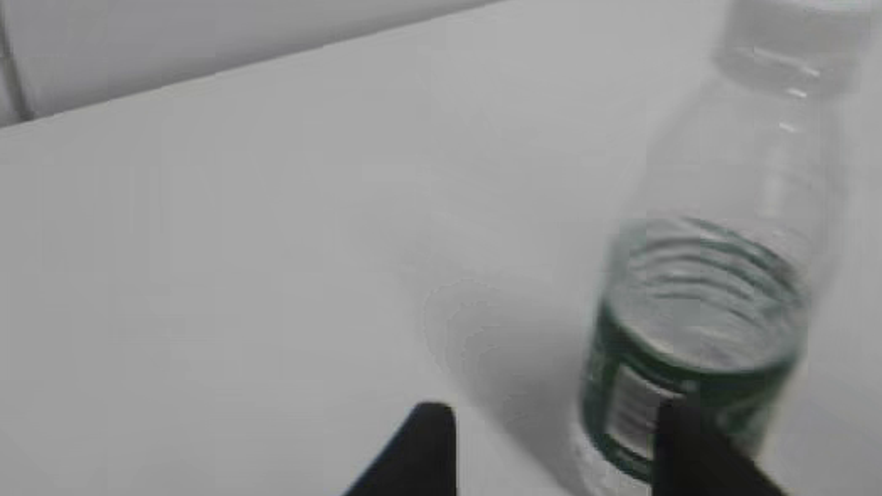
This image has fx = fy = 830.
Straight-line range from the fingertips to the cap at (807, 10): 0.099 m.
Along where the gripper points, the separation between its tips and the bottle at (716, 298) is 0.079 m.
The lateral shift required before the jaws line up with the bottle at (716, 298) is 0.040 m to the right.
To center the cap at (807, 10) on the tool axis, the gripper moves 0.050 m to the right and 0.052 m up.
